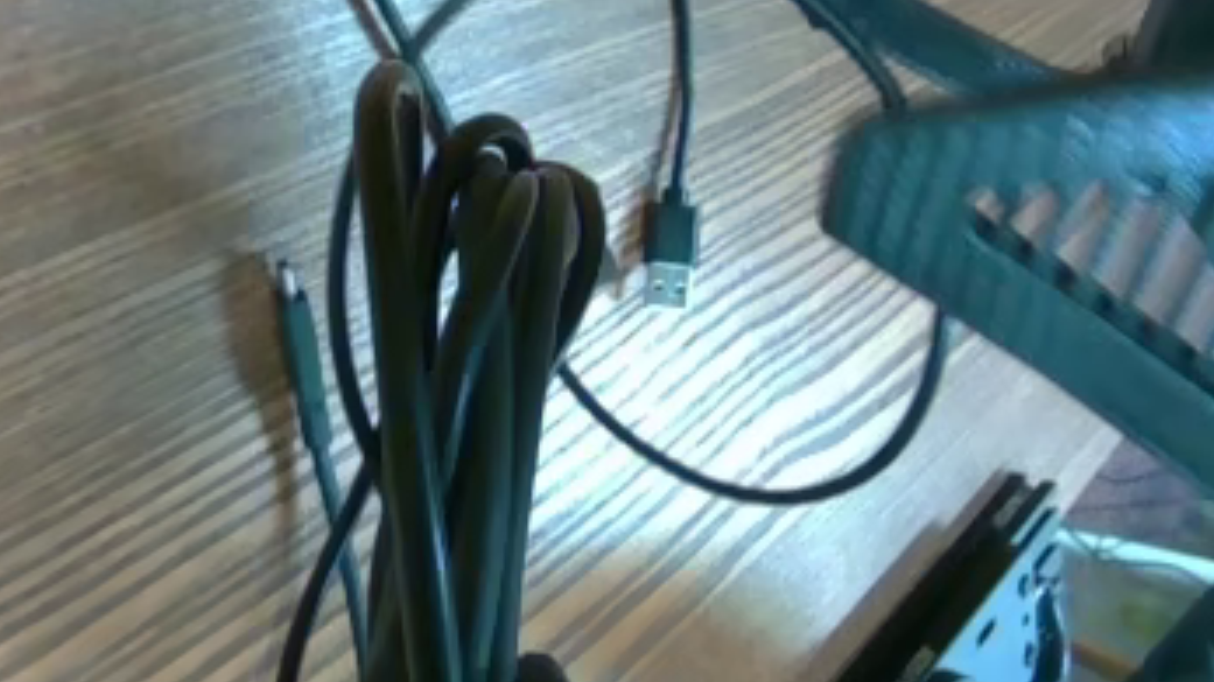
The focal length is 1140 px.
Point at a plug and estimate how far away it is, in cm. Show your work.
Location: (669, 215)
Opposite edges: (671, 187), (671, 306)
Span in pixels = 306 − 187 = 119 px
Physical span ≈ 3.4 cm
Distance = focal length × physical span ÷ span in pixels = 1140 × 3.4 ÷ 119 = 32.6 cm
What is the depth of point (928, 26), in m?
0.192
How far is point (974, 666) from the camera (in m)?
0.443
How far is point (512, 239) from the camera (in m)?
0.091
